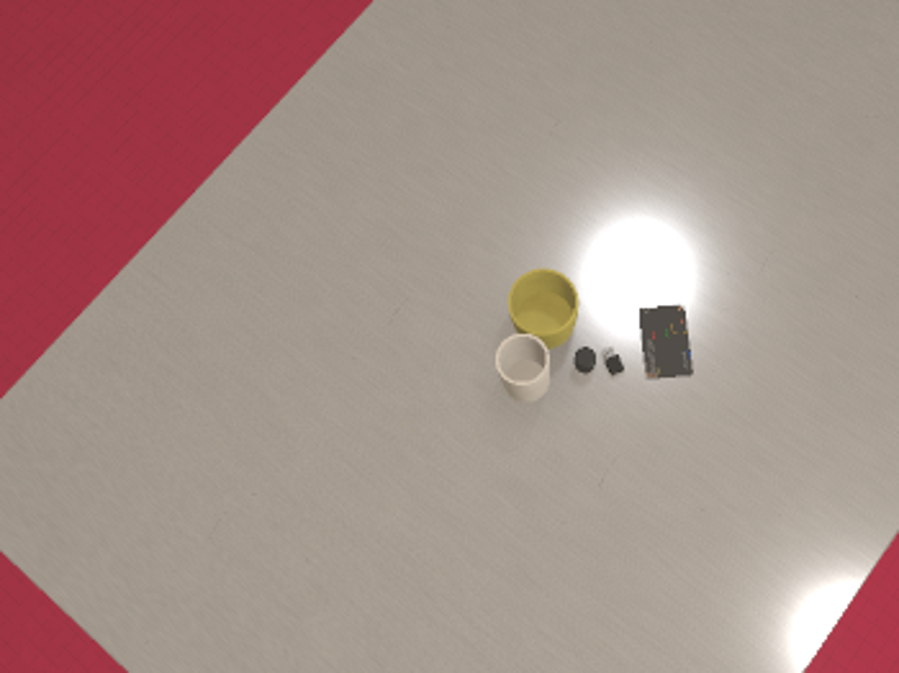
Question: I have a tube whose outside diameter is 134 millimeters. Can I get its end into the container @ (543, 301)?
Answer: No

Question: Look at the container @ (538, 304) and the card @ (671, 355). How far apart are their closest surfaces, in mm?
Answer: 73 millimeters

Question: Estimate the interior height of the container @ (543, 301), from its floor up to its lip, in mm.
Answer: 60 millimeters

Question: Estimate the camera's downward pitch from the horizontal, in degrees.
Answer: 71°

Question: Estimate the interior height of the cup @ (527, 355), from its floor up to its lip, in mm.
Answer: 87 millimeters

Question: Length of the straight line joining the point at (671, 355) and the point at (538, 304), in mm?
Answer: 165 millimeters

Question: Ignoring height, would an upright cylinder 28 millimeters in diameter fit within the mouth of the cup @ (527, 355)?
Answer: Yes

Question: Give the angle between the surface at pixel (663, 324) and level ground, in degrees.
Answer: 0°

